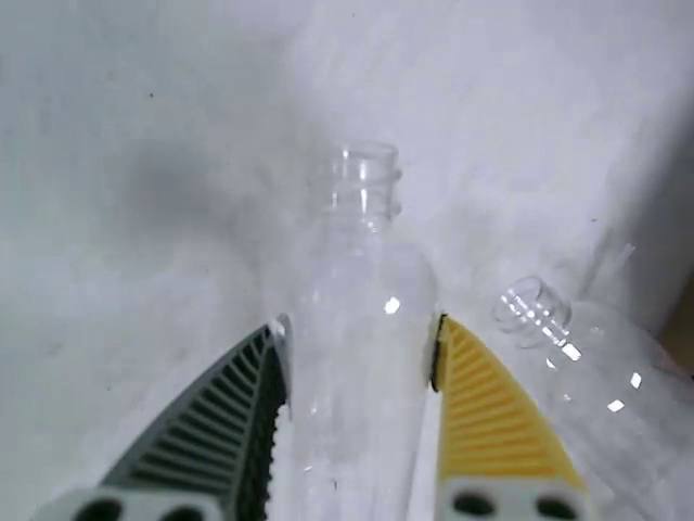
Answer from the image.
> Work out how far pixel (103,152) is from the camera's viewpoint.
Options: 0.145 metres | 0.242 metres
0.145 metres
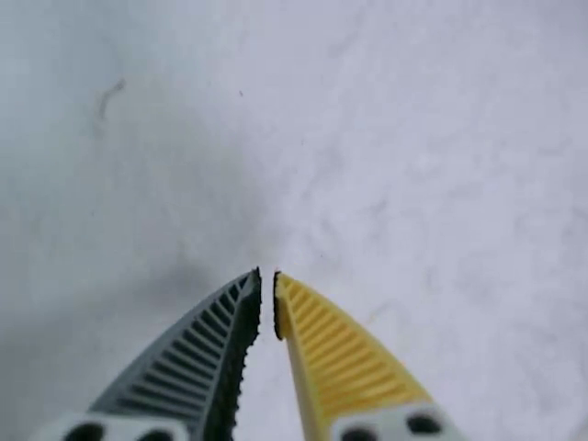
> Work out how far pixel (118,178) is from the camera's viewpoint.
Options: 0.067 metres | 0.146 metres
0.146 metres
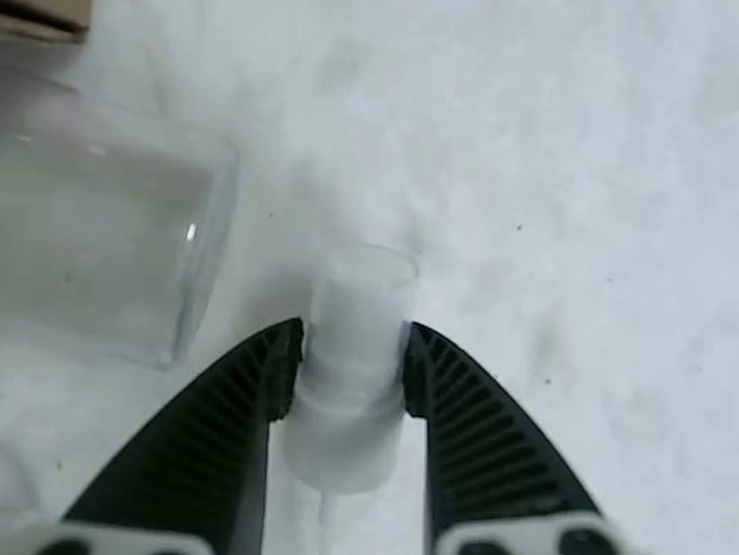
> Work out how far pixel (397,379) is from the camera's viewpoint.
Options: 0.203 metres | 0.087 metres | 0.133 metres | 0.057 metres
0.133 metres
